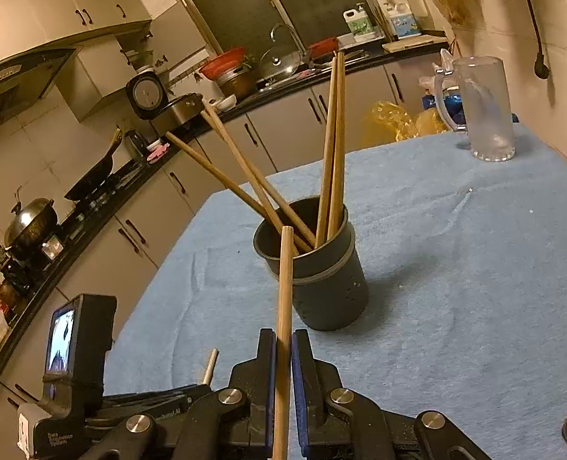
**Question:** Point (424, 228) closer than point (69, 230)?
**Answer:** yes

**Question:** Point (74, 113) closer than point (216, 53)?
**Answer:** yes

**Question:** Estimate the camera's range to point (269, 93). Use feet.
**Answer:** 5 feet

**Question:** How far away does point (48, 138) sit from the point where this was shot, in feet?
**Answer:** 4 feet

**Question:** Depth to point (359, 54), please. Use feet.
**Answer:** 4 feet

